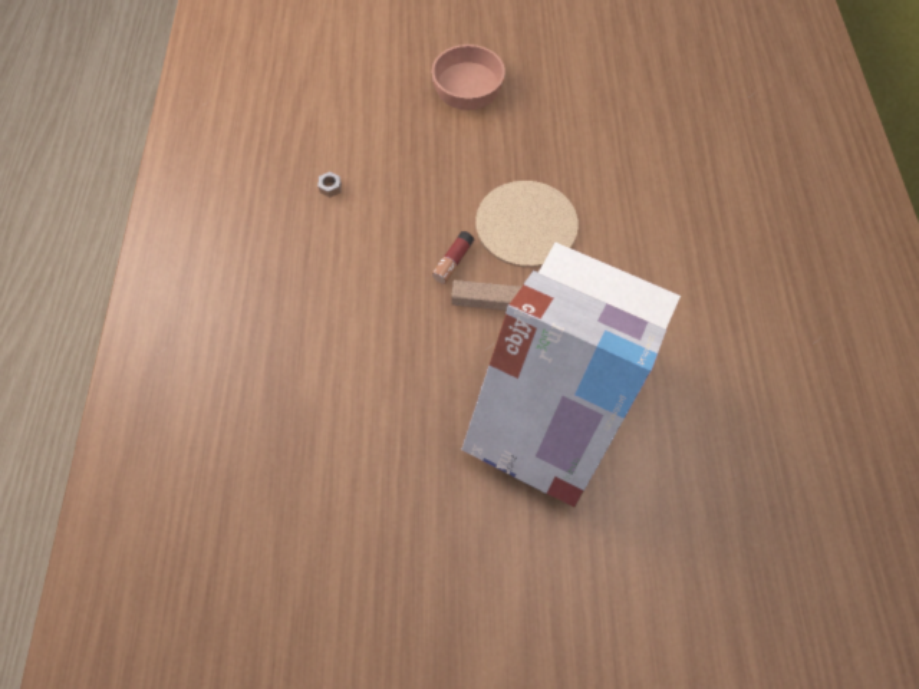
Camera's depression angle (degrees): 65°
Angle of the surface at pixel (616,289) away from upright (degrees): 90°
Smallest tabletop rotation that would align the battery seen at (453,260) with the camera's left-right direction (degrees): 60°
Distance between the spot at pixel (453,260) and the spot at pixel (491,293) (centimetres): 4.7 centimetres
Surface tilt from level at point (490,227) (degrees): 0°
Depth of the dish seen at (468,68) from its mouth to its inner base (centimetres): 1.8 centimetres
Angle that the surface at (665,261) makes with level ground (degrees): 0°
